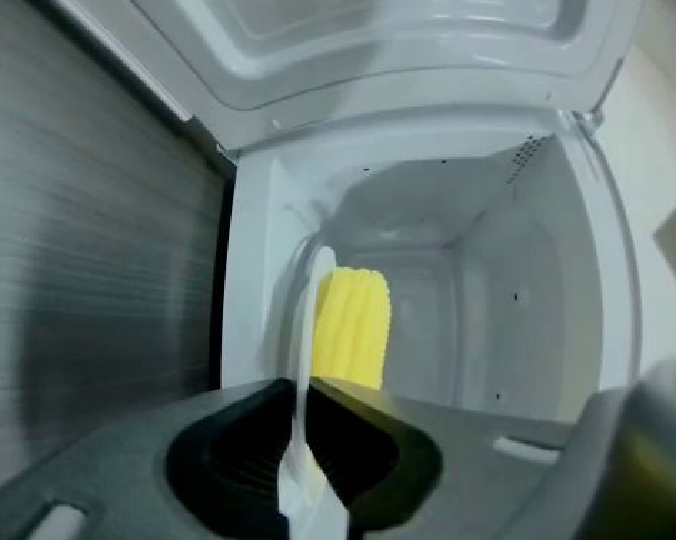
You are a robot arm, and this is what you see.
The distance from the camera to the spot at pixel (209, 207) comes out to 12.6 cm.
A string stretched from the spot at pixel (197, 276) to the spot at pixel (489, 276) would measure 27.8 cm.
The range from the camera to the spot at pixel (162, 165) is 8.9 cm.
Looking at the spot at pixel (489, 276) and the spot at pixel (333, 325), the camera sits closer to the spot at pixel (333, 325).
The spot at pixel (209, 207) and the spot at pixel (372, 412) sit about 14.7 cm from each other.
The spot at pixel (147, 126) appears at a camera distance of 7.7 cm.
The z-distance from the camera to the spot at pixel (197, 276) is 11.6 cm.
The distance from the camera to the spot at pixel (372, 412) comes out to 6.6 cm.
